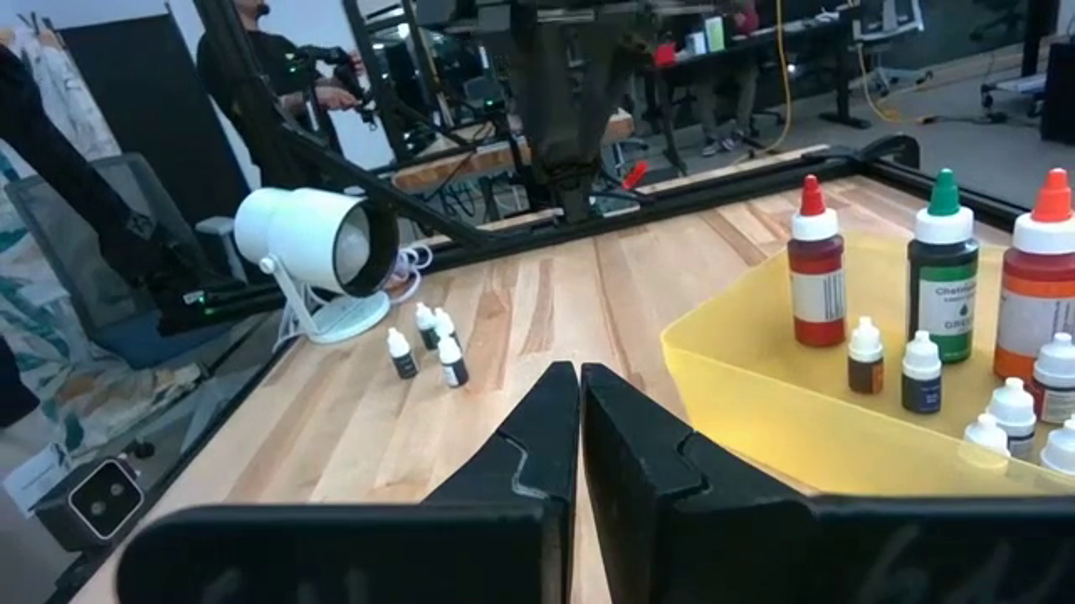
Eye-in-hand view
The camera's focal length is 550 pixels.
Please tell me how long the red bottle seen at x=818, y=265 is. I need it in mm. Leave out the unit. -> 121
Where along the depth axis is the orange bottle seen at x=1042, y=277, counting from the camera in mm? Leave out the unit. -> 277
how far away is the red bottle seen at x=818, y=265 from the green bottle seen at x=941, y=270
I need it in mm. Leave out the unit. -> 67
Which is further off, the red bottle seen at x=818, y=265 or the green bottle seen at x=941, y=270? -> red bottle
